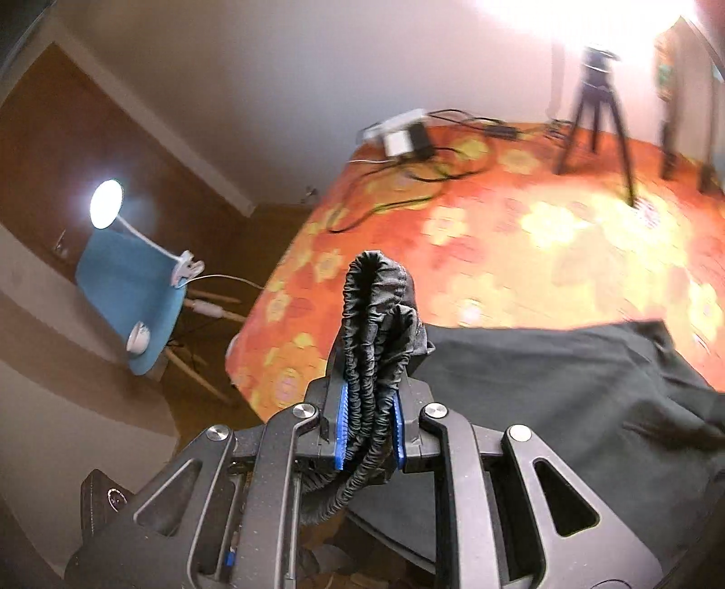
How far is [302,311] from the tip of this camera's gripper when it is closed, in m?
0.31

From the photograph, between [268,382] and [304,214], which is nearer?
[268,382]

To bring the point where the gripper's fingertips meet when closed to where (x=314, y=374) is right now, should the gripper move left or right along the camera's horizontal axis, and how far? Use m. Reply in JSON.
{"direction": "left", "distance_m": 0.066}

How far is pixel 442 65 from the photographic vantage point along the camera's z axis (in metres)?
0.33

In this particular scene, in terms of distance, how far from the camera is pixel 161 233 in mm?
1232

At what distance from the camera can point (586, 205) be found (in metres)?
0.26

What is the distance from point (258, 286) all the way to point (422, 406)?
115.1 centimetres

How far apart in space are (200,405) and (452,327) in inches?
49.11

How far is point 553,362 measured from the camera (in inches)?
8.23

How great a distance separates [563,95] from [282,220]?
3.850ft

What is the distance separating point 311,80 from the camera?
1.522 feet

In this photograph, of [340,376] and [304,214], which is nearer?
[340,376]

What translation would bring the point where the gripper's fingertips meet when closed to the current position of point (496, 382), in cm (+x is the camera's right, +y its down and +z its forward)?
(12.4, 5.3, 10.2)

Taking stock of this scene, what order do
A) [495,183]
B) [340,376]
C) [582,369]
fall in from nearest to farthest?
[340,376] → [582,369] → [495,183]

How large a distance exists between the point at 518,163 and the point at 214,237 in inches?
62.07

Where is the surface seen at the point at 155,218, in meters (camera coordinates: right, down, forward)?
(-1.118, -0.372, 1.175)

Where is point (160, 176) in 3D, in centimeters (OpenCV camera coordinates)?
(-106.2, -57.9, 110.7)

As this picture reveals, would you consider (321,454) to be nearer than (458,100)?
Yes

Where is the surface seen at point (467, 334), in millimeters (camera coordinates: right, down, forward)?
(109, 49, 274)

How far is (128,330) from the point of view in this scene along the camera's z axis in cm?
65.9

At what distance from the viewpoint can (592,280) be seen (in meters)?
0.22

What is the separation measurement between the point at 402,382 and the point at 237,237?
159.9 cm

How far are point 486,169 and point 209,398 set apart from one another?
128.8cm

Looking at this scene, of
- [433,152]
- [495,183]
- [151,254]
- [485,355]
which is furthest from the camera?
[151,254]

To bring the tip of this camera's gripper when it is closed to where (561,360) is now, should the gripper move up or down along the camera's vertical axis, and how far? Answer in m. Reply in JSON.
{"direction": "down", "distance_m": 0.032}

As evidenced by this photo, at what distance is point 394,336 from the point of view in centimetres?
9.9

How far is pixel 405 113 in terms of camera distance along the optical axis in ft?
1.46
